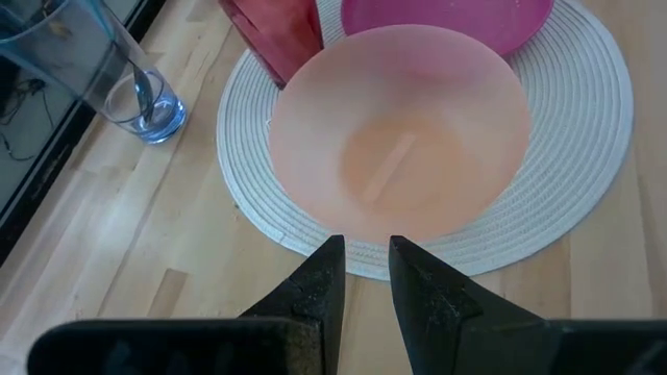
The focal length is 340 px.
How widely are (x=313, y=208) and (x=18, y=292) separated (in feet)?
1.01

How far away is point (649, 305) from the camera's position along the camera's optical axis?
0.21 metres

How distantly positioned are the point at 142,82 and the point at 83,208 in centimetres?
14.6

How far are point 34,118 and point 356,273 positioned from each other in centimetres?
42.4

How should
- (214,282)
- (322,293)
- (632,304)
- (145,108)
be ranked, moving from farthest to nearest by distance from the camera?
(145,108) > (214,282) > (632,304) > (322,293)

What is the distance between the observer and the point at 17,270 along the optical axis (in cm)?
32.7

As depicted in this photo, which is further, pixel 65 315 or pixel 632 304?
pixel 65 315

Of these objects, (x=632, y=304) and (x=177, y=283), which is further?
(x=177, y=283)

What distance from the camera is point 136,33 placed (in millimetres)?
441

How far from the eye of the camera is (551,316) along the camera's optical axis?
8.52 inches

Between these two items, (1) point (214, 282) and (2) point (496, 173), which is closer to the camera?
(2) point (496, 173)

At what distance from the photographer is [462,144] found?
26.6 cm

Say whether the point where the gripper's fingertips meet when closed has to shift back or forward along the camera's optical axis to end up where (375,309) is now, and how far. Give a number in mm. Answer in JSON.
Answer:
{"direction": "forward", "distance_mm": 133}

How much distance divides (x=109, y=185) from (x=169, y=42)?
0.20 meters

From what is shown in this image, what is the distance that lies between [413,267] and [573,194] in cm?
22.6

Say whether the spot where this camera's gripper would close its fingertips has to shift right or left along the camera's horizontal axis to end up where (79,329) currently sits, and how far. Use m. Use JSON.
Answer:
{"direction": "left", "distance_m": 0.037}

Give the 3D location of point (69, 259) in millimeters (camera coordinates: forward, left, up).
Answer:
(319, 256, -66)

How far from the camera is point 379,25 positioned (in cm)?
34.7

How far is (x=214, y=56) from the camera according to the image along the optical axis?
39.8 cm

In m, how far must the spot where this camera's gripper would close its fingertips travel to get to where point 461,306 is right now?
0.05

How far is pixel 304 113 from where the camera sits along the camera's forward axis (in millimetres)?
266

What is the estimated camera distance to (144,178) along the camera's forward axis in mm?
342

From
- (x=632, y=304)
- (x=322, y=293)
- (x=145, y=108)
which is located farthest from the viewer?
(x=145, y=108)

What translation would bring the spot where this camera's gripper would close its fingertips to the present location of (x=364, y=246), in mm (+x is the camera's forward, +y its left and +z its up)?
(152, -11, -24)

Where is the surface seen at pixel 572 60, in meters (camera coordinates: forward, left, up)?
(0.290, -0.205, 0.113)

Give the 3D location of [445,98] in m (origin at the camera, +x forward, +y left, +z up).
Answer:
(0.272, -0.088, 0.074)

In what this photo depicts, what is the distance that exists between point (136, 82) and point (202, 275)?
0.18 meters
